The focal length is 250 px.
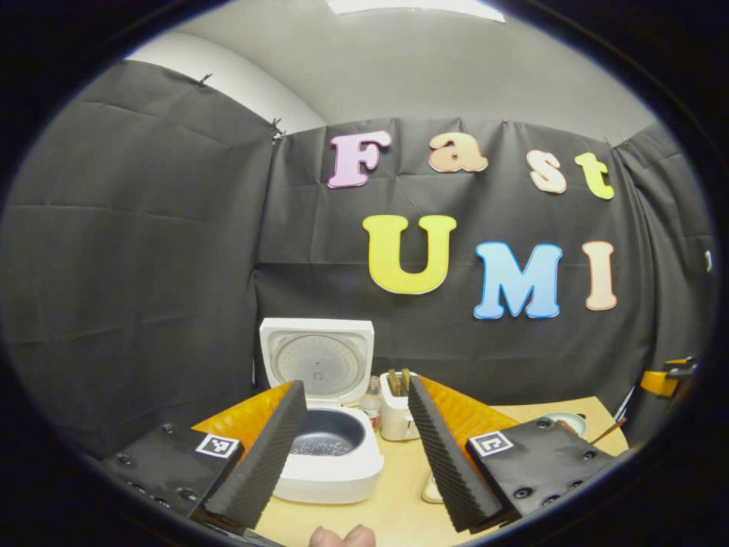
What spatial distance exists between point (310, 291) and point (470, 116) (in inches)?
49.68

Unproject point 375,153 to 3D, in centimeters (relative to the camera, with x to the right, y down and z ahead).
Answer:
(5.7, -65.6, 103.5)

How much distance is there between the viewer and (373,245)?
963mm

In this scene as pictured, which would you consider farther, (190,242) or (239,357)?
(239,357)

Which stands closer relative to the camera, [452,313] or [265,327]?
[265,327]

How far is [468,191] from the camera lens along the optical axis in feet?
2.904

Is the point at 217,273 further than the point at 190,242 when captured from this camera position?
Yes

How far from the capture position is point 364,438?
403 mm

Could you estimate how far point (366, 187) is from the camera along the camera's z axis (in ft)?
3.365

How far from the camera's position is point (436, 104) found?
215.2cm

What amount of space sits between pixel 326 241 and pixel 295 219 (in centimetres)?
21.7

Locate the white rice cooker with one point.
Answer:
(324,471)

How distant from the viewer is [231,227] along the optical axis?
95.4 centimetres

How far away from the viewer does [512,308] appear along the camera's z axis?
800 millimetres

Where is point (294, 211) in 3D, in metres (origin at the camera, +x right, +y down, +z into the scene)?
(-0.336, -0.341, 1.102)

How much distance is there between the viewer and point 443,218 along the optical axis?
35.25 inches

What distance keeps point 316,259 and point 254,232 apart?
373 mm

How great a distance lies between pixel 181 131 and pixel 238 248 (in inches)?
26.86
